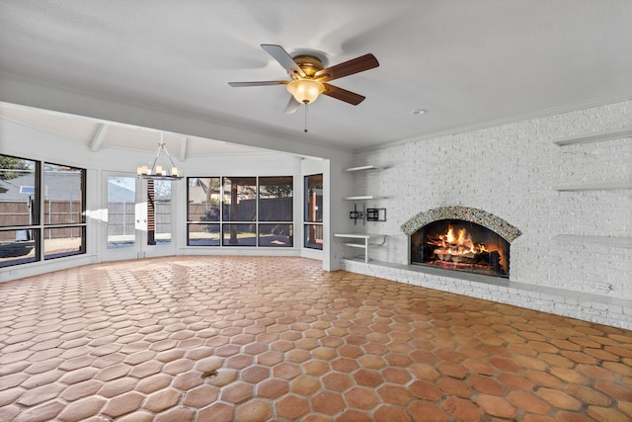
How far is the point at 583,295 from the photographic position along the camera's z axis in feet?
11.0

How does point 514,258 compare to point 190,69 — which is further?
point 514,258

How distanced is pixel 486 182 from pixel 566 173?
92 centimetres

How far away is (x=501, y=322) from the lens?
314cm

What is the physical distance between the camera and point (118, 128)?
6.24m

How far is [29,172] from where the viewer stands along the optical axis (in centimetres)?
523

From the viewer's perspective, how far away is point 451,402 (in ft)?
6.04

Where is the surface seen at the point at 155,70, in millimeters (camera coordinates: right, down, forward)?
(-1528, -1336, 2676)

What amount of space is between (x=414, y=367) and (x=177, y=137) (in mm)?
7127

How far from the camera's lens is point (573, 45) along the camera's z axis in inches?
89.0

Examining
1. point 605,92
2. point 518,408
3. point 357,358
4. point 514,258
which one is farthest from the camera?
point 514,258

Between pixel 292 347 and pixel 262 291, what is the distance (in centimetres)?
186

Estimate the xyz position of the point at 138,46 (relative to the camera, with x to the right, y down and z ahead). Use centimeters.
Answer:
(-145, -134, 230)

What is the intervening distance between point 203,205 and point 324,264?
4088 millimetres

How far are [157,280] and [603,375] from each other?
5739 millimetres

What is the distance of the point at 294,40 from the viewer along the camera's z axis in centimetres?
220

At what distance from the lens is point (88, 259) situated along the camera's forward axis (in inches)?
250

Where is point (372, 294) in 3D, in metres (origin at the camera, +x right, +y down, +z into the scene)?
(0.84, 1.23, 4.17)

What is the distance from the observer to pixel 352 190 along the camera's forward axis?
6160 mm

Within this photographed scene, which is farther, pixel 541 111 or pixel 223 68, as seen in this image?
pixel 541 111

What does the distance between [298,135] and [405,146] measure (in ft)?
6.63

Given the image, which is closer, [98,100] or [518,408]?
[518,408]

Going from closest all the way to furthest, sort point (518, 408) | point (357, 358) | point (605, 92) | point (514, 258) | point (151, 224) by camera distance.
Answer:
1. point (518, 408)
2. point (357, 358)
3. point (605, 92)
4. point (514, 258)
5. point (151, 224)
